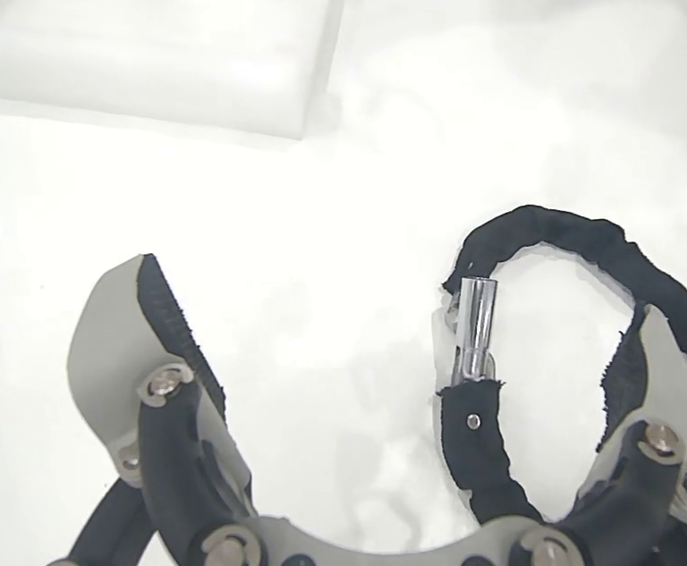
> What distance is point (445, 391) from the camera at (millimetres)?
About 218mm.
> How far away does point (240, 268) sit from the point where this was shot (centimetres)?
About 25.6cm.
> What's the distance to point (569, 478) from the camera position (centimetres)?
About 21.6cm.
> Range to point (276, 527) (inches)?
About 2.6in.
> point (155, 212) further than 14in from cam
No.
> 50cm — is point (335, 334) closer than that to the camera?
Yes.
